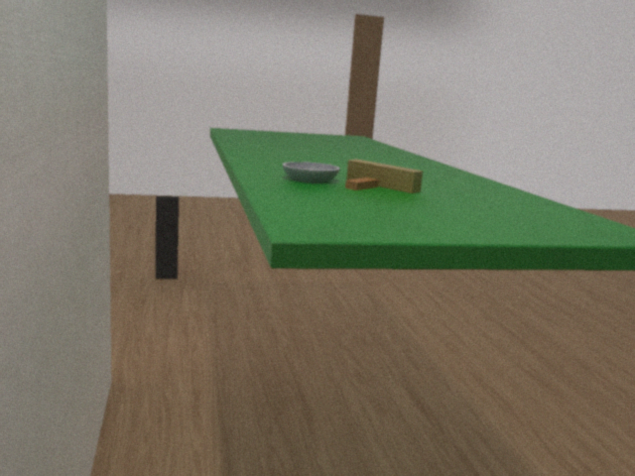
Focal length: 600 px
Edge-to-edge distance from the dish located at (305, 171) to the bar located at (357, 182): 3.3 cm
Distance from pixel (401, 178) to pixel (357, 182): 7.6 cm
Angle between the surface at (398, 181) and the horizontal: 90 deg
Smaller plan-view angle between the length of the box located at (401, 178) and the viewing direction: 47 deg
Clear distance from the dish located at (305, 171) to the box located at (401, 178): 2.4 cm
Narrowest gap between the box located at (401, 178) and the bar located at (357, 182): 0.8 cm
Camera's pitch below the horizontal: 14 deg
